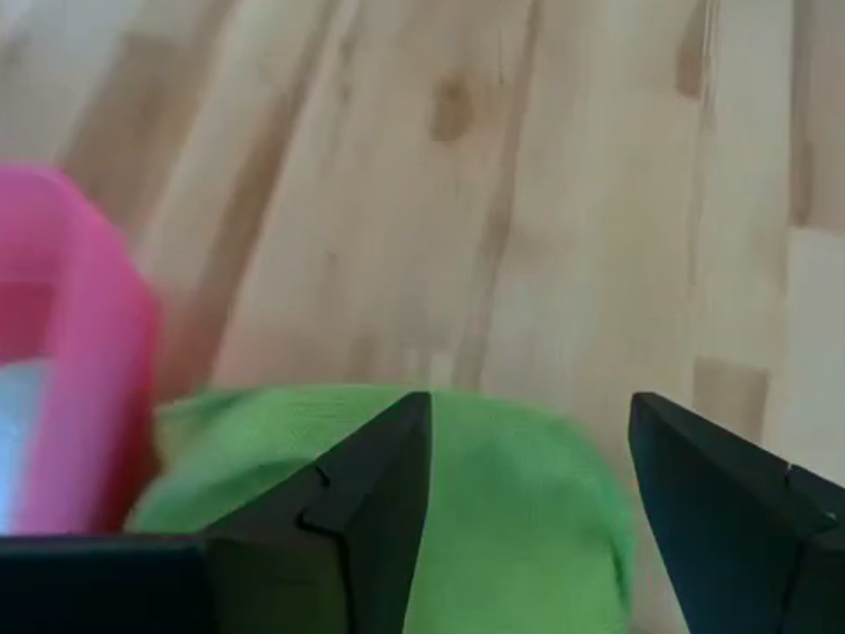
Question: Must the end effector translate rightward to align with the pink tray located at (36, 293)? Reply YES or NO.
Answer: NO

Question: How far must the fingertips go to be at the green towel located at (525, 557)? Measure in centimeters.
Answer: That's about 10.5 cm.

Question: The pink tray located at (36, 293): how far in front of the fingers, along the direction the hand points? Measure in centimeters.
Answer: Something like 10.6 cm.

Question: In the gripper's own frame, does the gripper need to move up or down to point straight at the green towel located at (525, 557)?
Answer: It's down in the gripper's frame.

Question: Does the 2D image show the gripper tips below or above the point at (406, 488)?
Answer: The gripper tips appear above the point at (406, 488) in the 2D image.

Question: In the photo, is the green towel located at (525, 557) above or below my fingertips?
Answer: In the photo, the green towel located at (525, 557) is below the fingertips.

